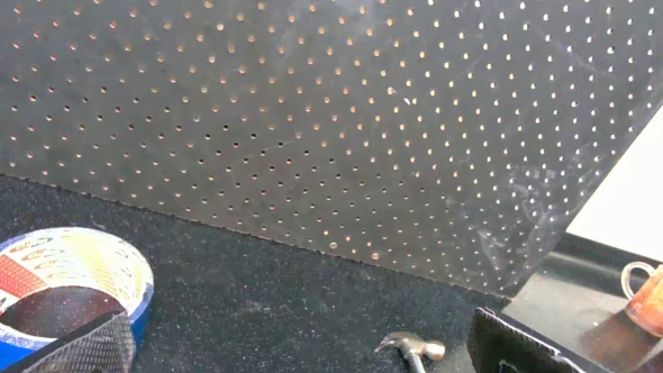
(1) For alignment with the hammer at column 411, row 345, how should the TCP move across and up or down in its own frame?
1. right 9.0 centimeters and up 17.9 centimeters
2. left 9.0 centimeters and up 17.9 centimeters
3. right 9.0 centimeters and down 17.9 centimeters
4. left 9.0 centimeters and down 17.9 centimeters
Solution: 3.
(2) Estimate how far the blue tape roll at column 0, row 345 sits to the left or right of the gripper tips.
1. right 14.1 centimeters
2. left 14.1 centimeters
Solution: 2.
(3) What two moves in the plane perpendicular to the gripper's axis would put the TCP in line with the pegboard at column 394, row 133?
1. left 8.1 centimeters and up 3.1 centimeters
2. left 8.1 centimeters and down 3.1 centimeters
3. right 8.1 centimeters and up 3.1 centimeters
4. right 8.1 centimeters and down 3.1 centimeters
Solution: 4.
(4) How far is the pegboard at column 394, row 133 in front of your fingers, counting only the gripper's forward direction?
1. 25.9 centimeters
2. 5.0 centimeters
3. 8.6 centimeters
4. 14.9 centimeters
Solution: 1.
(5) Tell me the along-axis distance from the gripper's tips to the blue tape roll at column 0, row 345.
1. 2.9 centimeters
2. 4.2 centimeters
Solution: 2.
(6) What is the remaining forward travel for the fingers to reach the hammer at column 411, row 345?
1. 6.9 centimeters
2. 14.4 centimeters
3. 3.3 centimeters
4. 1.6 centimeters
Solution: 2.
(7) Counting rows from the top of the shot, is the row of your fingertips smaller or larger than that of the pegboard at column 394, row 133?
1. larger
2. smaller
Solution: 1.
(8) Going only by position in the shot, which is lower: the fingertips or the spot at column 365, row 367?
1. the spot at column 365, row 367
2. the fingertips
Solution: 1.
